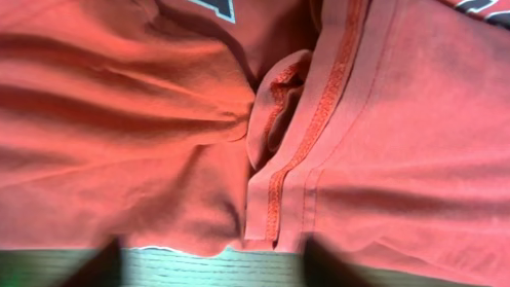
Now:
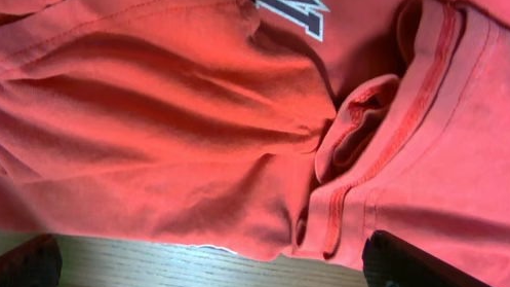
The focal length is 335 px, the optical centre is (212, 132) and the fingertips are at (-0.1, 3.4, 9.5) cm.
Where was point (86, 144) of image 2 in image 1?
[4, 152]
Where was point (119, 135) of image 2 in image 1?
[37, 139]
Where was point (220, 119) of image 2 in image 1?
[141, 113]
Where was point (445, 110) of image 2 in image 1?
[365, 81]
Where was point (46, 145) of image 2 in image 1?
out of view
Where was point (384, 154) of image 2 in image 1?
[310, 132]
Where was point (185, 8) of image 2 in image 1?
out of view
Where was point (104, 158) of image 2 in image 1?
[25, 166]
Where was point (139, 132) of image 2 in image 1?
[56, 134]
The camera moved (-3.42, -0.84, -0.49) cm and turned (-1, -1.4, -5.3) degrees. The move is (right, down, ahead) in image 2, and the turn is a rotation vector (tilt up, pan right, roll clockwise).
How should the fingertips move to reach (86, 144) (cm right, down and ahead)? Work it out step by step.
In image 1: (4, 152)
Lens distortion: small
With the camera's turn undone = (4, 152) rotated by (1, 1.4, 5.3) degrees = (15, 127)
Parallax in x = 15 − 86 = -71 px
Pixels from centre = 15 − 212 = -197 px
Depth = (focal length × move right − pixels from centre × move ahead) / parallax = (335 × (-3.42) − (-197) × (-0.49)) / (-71) = (-1145.7 − 96.53) / (-71) = -1242.23 / (-71) = 17.5 cm
Right of the camera = (x − centre x) × depth / focal length = (86 − 212) × 17.5 / 335 = -6.6 cm
Down from the camera = (y − centre y) × depth / focal length = (144 − 132) × 17.5 / 335 = 0.6 cm
From the fingertips = (right, down, depth) − fingertips = (-6.6, 0.6, 17.5) − (-0.1, 3.4, 9.5) = (-6.5, -2.8, 8.0) cm
Between the fingers? no
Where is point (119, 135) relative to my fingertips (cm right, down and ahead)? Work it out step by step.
In image 1: (37, 139)
Lens distortion: small
With the camera's turn undone = (37, 139) rotated by (1, 1.4, 5.3) degrees = (48, 117)
Parallax in x = 48 − 119 = -71 px
Pixels from centre = 48 − 212 = -164 px
Depth = (focal length × move right − pixels from centre × move ahead) / parallax = (335 × (-3.42) − (-164) × (-0.49)) / (-71) = (-1145.7 − 80.36) / (-71) = -1226.06 / (-71) = 17.3 cm
Right of the camera = (x − centre x) × depth / focal length = (119 − 212) × 17.3 / 335 = -4.8 cm
Down from the camera = (y − centre y) × depth / focal length = (135 − 132) × 17.3 / 335 = 0.2 cm
From the fingertips = (right, down, depth) − fingertips = (-4.8, 0.2, 17.3) − (-0.1, 3.4, 9.5) = (-4.7, -3.2, 7.8) cm
Between the fingers? no
